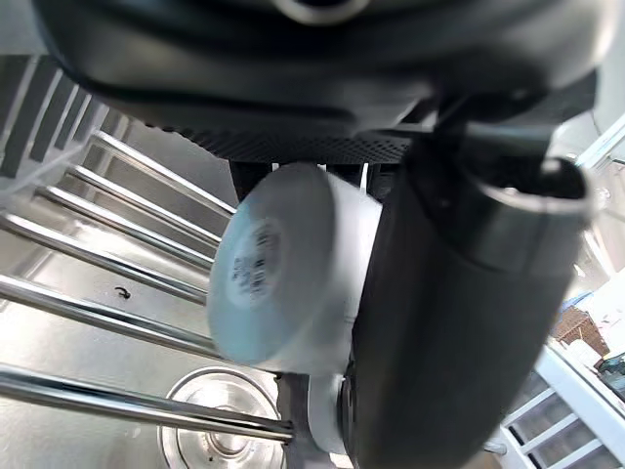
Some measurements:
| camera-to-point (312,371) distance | 8.3cm |
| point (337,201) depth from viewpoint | 7.7cm |
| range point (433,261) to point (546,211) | 1.7cm |
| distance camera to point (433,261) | 4.7cm |
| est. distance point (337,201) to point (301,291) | 2.6cm |
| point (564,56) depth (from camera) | 4.2cm |
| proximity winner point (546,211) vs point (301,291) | point (546,211) |
